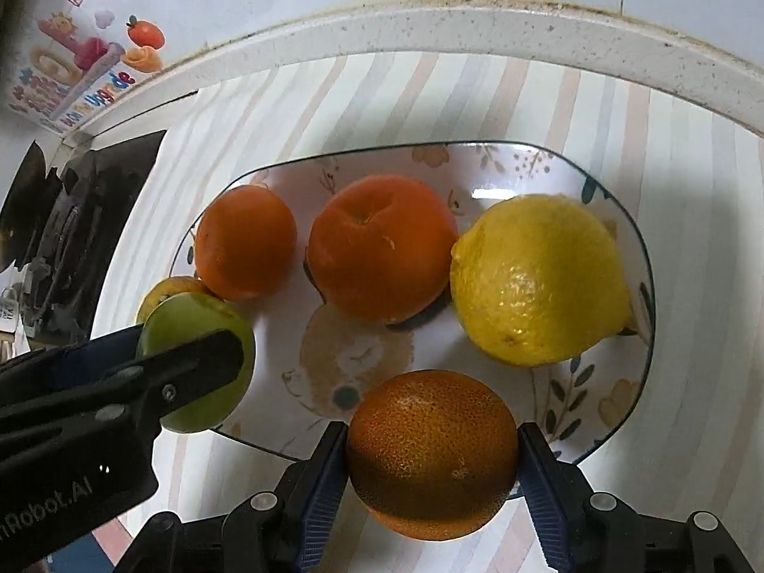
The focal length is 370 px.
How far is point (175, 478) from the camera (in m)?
0.213
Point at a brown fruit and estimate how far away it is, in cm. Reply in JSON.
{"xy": [432, 440], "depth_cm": 9.0}
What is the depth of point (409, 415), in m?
0.094
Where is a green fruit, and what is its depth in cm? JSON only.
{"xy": [185, 317], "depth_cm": 11.9}
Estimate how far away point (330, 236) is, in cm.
13.6
